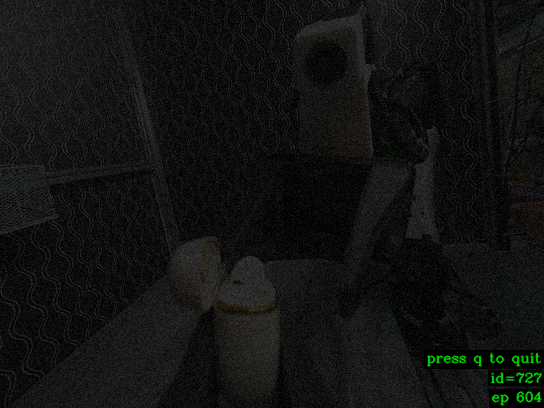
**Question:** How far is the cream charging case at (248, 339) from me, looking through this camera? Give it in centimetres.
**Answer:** I'd estimate 6.5 centimetres.

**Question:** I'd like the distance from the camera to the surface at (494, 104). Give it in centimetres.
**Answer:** 57.5 centimetres, roughly.

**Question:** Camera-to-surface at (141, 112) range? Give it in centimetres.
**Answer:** The depth is 83.0 centimetres.

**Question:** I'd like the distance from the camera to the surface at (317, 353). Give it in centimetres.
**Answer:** Roughly 42.8 centimetres.

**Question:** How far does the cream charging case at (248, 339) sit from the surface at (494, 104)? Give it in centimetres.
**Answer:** 77.4 centimetres or so.

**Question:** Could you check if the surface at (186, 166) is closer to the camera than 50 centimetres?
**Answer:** nope

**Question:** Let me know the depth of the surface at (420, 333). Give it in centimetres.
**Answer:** That's 41.9 centimetres.

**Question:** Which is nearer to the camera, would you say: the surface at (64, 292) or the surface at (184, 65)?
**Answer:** The surface at (64, 292), by the look of it.

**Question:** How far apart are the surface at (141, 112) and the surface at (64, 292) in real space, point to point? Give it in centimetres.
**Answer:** 61.6 centimetres

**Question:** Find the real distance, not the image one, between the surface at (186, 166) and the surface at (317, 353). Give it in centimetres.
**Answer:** That's roughly 71.6 centimetres.

